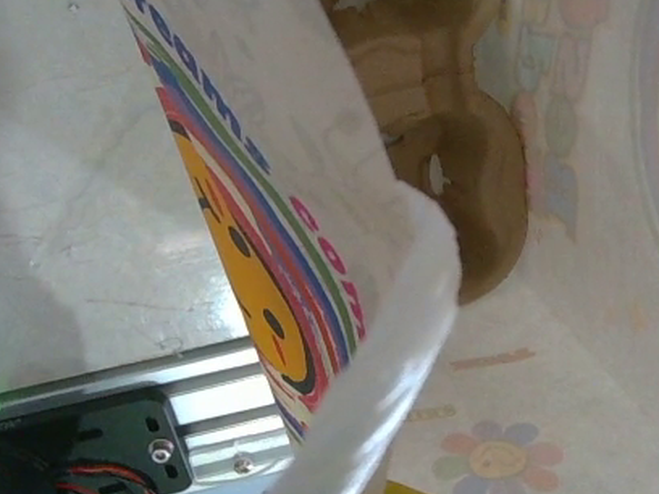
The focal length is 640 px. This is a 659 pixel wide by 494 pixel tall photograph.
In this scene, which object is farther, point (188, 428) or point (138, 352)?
point (188, 428)

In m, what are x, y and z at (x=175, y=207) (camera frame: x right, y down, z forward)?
(-0.075, -0.019, 0.312)

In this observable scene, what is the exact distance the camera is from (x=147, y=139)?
29.8 centimetres

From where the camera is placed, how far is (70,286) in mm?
321

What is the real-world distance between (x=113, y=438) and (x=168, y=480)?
42 mm

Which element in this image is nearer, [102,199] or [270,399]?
[102,199]

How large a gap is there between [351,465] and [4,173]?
0.939 ft

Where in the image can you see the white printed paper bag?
[247,254]

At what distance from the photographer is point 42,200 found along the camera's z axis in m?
0.303

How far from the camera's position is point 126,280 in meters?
0.324

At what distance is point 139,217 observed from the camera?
1.024ft

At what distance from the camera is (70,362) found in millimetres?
338

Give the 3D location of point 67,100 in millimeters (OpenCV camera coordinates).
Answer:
(-117, -65, 288)

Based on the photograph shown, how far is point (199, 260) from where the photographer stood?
0.324 m

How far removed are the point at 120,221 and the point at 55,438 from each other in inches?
5.27

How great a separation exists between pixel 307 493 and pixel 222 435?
1.069 feet

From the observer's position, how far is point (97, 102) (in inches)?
11.39

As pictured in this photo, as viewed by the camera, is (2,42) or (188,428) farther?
(188,428)
